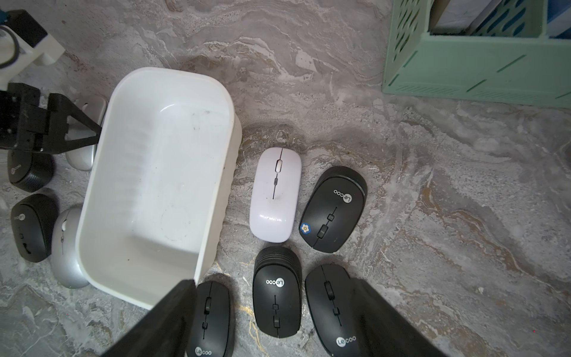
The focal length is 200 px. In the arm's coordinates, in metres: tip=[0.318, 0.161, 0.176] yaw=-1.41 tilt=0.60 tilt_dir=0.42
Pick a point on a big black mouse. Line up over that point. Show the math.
Big black mouse: at (328, 280)
Going straight down, the gripper lands at: (297, 233)
Error right in the picture ~ 0.036 m
Error up in the picture ~ -0.045 m
Picture right, in the arm's axes = (cos(yaw), sin(yaw)) = (cos(-1.41), sin(-1.41)) = (0.160, -0.987)
Picture up, in the arm's axes = (-sin(yaw), cos(yaw)) = (0.987, 0.160)
Move = error right * picture right + error up * picture up = 0.036 * (0.160, -0.987) + (-0.045) * (0.987, 0.160) = (-0.039, -0.043) m
Goal = tip + move = (0.318, 0.161) + (-0.039, -0.043) = (0.279, 0.118) m
Length of the move = sqrt((-0.039)**2 + (-0.043)**2) = 0.058 m
Lined up already (within 0.02 m)? 0.058 >= 0.02, so no
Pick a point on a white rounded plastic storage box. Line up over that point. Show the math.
White rounded plastic storage box: at (155, 205)
Going straight down, the gripper lands at: (297, 233)
Error right in the picture ~ -0.205 m
Error up in the picture ~ 0.033 m
Picture right, in the arm's axes = (cos(yaw), sin(yaw)) = (cos(-1.41), sin(-1.41)) = (0.160, -0.987)
Picture up, in the arm's axes = (-sin(yaw), cos(yaw)) = (0.987, 0.160)
Move = error right * picture right + error up * picture up = -0.205 * (0.160, -0.987) + 0.033 * (0.987, 0.160) = (0.000, 0.208) m
Goal = tip + move = (0.318, 0.161) + (0.000, 0.208) = (0.318, 0.369) m
Length of the move = sqrt(0.000**2 + 0.208**2) = 0.208 m
Lined up already (within 0.02 m)? 0.208 >= 0.02, so no
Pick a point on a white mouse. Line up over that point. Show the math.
White mouse: at (278, 171)
Going straight down, the gripper lands at: (297, 233)
Error right in the picture ~ -0.021 m
Error up in the picture ~ 0.073 m
Picture right, in the arm's axes = (cos(yaw), sin(yaw)) = (cos(-1.41), sin(-1.41)) = (0.160, -0.987)
Picture up, in the arm's axes = (-sin(yaw), cos(yaw)) = (0.987, 0.160)
Move = error right * picture right + error up * picture up = -0.021 * (0.160, -0.987) + 0.073 * (0.987, 0.160) = (0.069, 0.032) m
Goal = tip + move = (0.318, 0.161) + (0.069, 0.032) = (0.387, 0.193) m
Length of the move = sqrt(0.069**2 + 0.032**2) = 0.076 m
Lined up already (within 0.02 m)? 0.076 >= 0.02, so no
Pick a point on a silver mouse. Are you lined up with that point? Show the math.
Silver mouse: at (68, 274)
Going straight down, the gripper lands at: (297, 233)
Error right in the picture ~ -0.327 m
Error up in the picture ~ -0.060 m
Picture right, in the arm's axes = (cos(yaw), sin(yaw)) = (cos(-1.41), sin(-1.41)) = (0.160, -0.987)
Picture up, in the arm's axes = (-sin(yaw), cos(yaw)) = (0.987, 0.160)
Move = error right * picture right + error up * picture up = -0.327 * (0.160, -0.987) + (-0.060) * (0.987, 0.160) = (-0.112, 0.313) m
Goal = tip + move = (0.318, 0.161) + (-0.112, 0.313) = (0.206, 0.474) m
Length of the move = sqrt((-0.112)**2 + 0.313**2) = 0.332 m
Lined up (within 0.02 m)? 0.332 >= 0.02, so no
